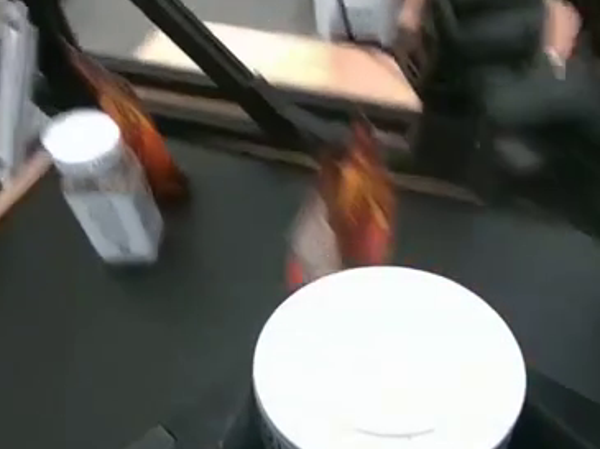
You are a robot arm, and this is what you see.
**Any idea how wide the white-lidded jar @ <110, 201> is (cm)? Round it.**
5cm

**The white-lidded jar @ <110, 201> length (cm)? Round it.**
11cm

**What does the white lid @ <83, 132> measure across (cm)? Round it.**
4cm

